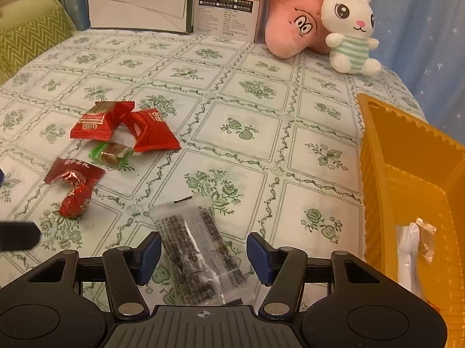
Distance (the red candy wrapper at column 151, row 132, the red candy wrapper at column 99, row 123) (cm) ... 5.3
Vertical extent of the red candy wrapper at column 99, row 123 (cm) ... 2.9
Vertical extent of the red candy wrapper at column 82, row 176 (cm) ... 2.4
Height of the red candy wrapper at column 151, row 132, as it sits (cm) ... 2.4
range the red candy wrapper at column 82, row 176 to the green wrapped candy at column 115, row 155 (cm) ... 3.6
